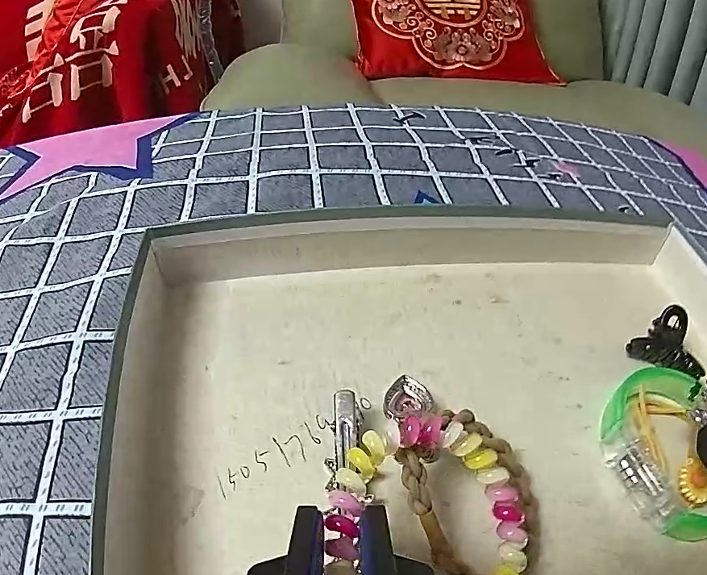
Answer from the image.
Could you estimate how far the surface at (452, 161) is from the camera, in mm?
342 mm from the camera.

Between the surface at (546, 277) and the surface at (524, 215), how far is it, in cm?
Approximately 3.5 cm.

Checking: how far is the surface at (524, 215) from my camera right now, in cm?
About 24.0 cm from the camera.

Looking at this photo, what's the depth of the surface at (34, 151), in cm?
I'd say 37.4 cm.

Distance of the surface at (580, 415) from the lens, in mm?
182 mm from the camera.

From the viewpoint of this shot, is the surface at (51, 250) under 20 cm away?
Nope

